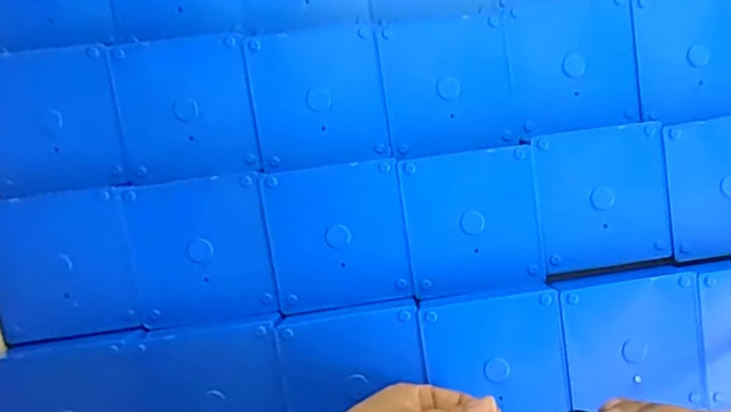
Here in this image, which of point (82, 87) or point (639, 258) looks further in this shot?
point (82, 87)

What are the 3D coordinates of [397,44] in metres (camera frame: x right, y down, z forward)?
(0.024, -0.110, 0.467)

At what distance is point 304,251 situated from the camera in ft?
1.459

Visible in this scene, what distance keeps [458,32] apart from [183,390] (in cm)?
29.8

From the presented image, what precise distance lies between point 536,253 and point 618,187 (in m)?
0.071

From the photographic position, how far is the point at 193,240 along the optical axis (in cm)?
45.0

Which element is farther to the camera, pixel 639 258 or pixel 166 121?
pixel 166 121

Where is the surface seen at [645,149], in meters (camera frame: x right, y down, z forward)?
(0.189, -0.039, 0.428)

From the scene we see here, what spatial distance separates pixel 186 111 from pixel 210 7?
8.2 centimetres

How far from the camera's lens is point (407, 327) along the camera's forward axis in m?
0.411

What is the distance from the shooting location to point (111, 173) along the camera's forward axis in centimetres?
48.6

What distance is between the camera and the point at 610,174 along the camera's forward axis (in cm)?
42.9

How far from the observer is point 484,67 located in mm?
465

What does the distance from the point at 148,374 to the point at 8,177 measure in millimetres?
173

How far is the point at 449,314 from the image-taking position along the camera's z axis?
0.409 meters

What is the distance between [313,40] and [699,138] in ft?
0.882

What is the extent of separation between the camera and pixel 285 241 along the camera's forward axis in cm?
44.5

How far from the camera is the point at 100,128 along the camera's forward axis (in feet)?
1.599

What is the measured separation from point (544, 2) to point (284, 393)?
31.9 centimetres

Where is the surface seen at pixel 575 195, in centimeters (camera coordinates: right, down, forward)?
(14.2, -0.7, 43.2)
